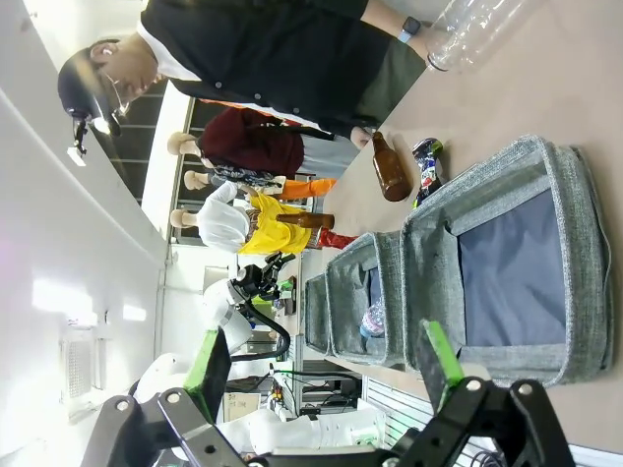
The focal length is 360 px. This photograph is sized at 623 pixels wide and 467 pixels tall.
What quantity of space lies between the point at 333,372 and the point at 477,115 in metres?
2.318

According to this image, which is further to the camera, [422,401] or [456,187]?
[422,401]

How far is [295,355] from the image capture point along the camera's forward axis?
236.1 cm

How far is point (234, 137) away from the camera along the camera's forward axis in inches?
85.27

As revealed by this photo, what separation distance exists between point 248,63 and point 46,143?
2.251 meters

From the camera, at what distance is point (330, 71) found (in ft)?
2.396

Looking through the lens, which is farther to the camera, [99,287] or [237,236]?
[99,287]

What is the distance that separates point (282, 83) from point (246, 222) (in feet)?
6.578

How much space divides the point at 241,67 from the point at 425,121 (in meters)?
0.400

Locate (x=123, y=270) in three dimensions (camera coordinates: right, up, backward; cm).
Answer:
(-228.7, -44.6, -389.2)

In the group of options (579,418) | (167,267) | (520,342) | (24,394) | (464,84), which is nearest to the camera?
(579,418)

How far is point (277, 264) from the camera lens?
1.033 metres

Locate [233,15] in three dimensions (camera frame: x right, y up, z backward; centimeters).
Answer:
(-15.5, 43.7, -60.5)

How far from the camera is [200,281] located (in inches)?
240.51

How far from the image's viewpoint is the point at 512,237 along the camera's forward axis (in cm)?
37.4

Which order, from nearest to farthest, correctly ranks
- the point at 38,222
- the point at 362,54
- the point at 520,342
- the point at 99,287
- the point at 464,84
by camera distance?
1. the point at 520,342
2. the point at 464,84
3. the point at 362,54
4. the point at 38,222
5. the point at 99,287

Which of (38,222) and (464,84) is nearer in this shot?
(464,84)

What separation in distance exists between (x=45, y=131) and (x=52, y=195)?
1.659 ft

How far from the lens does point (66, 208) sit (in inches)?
97.06

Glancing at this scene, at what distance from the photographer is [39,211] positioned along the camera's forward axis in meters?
2.045

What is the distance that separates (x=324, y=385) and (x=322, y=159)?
1.612 metres

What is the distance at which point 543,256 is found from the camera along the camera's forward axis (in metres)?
0.321

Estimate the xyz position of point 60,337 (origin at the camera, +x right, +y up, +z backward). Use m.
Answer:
(-2.020, -0.826, -2.262)
